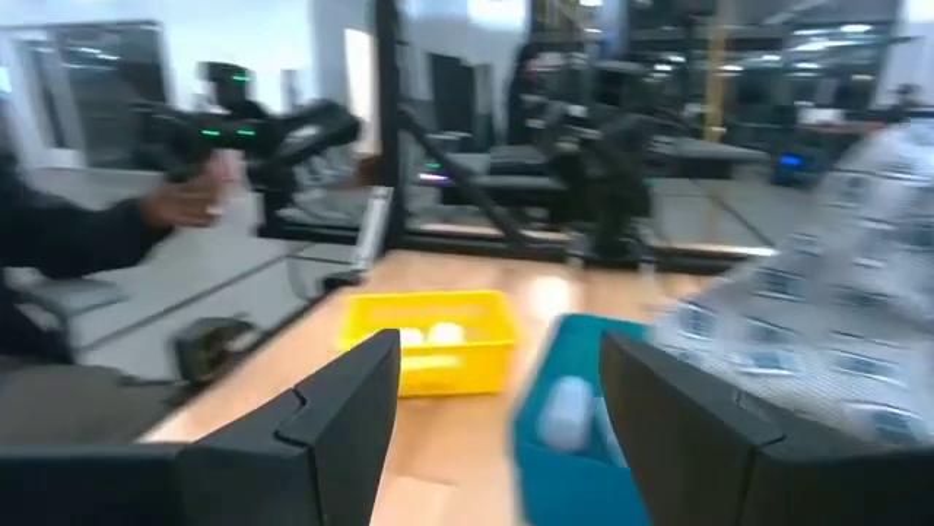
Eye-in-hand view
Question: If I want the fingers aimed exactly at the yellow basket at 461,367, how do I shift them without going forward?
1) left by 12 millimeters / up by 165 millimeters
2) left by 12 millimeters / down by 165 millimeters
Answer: 2

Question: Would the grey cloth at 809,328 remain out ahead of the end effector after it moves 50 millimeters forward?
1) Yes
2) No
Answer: 1

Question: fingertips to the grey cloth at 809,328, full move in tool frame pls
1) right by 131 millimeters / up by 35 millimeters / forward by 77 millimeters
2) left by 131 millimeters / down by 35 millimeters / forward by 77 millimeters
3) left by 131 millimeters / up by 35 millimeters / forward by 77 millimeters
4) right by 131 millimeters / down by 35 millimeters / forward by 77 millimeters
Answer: 4

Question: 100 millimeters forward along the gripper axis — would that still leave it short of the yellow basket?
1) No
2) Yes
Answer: 2

